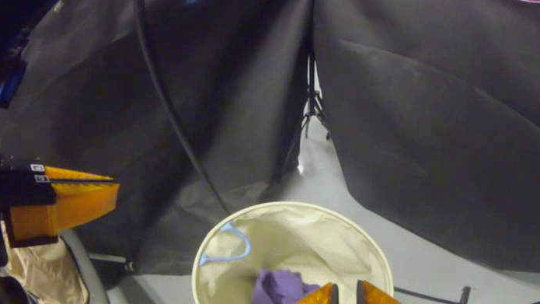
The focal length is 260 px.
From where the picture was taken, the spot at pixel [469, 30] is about 33 cm away.
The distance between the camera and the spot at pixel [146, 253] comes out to 91 cm.
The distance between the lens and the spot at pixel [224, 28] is 59 cm.
